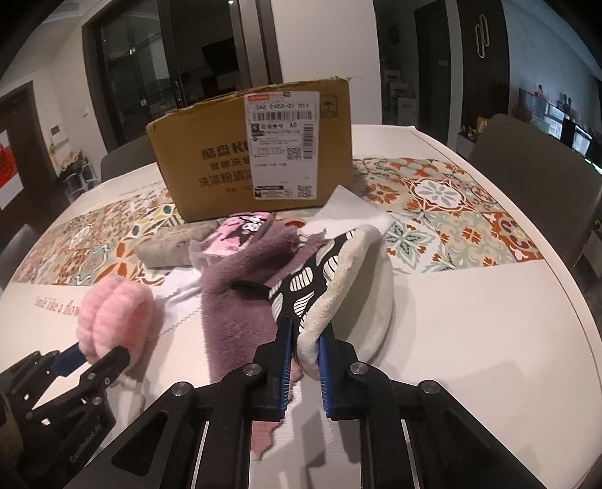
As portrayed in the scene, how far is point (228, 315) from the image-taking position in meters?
0.16

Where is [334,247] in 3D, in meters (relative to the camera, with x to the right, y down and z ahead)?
(0.018, 0.002, 0.129)

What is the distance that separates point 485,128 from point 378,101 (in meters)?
1.04

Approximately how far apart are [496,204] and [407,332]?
0.28 meters

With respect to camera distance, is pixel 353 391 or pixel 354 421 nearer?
pixel 353 391

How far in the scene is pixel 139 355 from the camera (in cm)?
14.5

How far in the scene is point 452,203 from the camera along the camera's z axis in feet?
0.88

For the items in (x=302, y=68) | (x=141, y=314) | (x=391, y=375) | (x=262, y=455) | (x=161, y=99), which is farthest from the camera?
(x=161, y=99)

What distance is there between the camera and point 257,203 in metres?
0.28

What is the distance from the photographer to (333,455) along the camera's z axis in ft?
0.31

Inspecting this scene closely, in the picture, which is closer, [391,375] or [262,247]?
[391,375]

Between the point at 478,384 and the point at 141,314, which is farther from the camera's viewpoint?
the point at 141,314

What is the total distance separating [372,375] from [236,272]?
133mm

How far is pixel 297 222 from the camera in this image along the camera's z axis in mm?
267

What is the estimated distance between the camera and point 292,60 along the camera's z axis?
108.3cm

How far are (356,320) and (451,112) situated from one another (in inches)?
112.92

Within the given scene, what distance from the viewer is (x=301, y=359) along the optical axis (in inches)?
4.01

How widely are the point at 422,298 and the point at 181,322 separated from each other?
204mm

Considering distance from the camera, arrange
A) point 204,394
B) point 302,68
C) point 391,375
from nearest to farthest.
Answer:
point 204,394 → point 391,375 → point 302,68

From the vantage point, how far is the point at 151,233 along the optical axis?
30.5 centimetres

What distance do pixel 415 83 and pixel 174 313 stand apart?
3773mm

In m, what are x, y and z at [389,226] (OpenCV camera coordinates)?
(0.095, -0.020, 0.241)

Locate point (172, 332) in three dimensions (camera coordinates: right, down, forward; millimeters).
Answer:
(-111, 74, 171)
